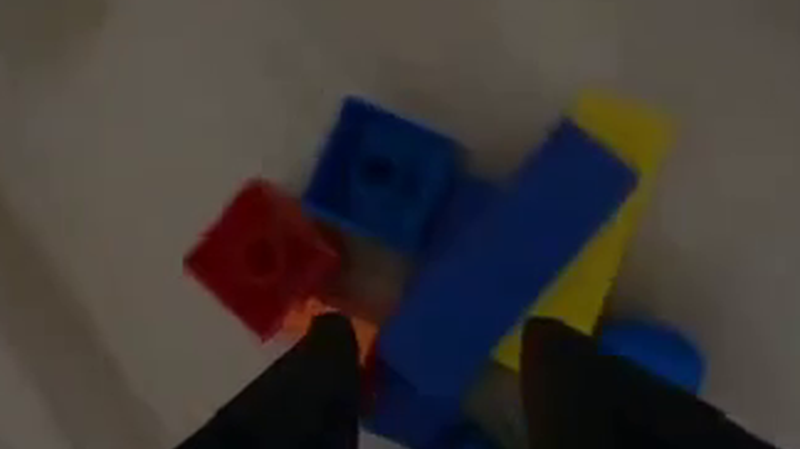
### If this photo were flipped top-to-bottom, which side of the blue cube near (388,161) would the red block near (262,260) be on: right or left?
left

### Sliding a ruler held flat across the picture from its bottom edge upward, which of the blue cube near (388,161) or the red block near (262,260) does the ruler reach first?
the red block

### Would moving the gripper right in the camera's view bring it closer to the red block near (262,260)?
no

